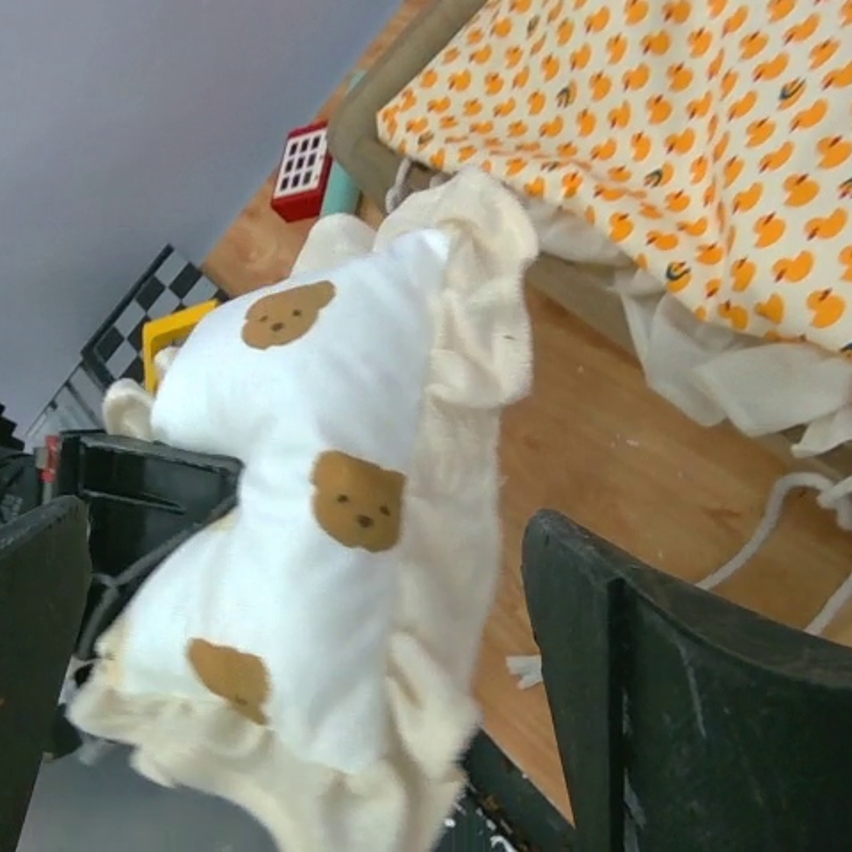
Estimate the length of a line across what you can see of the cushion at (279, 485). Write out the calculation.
Real size ≈ 16.4 cm
Opposite edges: (251, 722), (305, 273)
Size in the image = sqrt((305 - 251)^2 + (722 - 273)^2) = 452 px
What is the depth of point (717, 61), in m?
0.416
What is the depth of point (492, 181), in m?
0.285
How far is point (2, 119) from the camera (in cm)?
72.5
